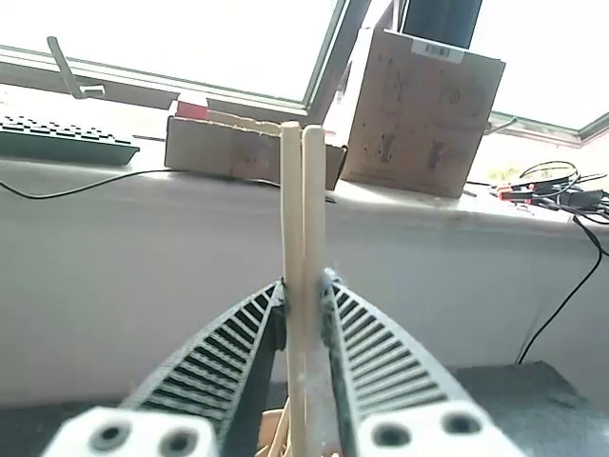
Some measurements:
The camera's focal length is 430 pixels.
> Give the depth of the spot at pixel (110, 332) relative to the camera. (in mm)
472 mm.
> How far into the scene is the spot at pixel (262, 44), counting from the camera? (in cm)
73.5 cm.
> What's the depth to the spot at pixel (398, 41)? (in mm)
488 mm.
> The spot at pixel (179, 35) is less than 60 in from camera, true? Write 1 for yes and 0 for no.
1
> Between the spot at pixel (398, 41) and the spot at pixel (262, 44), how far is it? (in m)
0.321 m.
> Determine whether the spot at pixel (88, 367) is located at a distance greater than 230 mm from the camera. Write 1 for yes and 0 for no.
1
